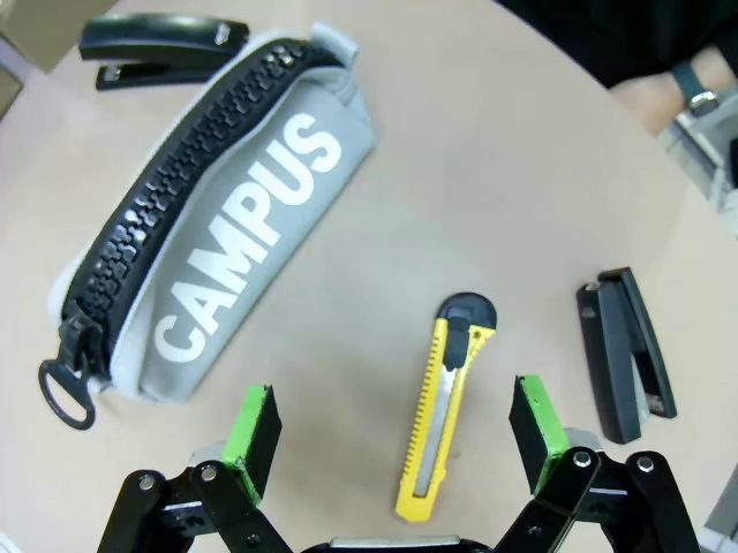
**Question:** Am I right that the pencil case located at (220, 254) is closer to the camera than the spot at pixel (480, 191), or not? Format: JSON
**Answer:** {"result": true}

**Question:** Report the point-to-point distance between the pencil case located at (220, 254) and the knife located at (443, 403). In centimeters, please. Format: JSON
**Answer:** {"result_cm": 15.2}

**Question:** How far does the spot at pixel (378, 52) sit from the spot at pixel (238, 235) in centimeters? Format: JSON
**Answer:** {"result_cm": 16.6}

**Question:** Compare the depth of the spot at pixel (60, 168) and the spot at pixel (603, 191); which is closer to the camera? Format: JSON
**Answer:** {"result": "spot at pixel (60, 168)"}

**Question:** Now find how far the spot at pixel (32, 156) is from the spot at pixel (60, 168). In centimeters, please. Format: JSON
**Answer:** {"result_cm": 3.5}

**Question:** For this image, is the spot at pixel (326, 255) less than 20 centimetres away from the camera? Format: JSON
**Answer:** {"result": false}

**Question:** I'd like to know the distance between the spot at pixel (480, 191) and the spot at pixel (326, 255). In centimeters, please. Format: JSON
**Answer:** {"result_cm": 10.7}

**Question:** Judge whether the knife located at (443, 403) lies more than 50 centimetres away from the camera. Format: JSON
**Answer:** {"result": false}

